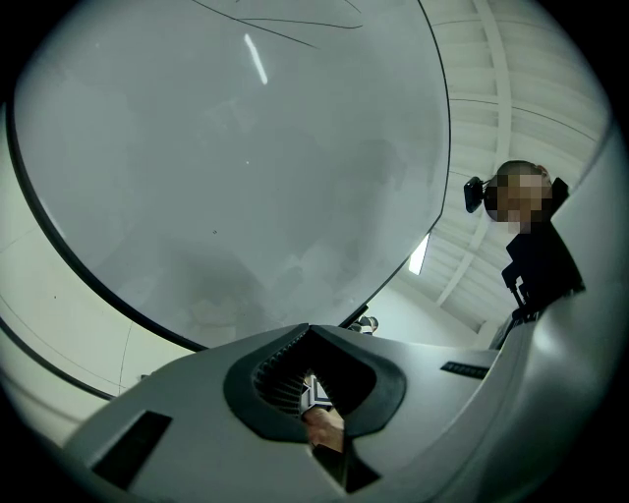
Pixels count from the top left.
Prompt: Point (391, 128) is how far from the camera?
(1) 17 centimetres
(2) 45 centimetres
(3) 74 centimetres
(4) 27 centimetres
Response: (1) 17 centimetres

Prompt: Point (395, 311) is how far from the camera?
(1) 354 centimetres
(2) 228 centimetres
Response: (2) 228 centimetres

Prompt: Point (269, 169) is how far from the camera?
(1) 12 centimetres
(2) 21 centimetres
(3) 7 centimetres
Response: (1) 12 centimetres

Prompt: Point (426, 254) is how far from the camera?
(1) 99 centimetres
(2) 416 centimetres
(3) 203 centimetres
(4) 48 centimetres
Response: (3) 203 centimetres

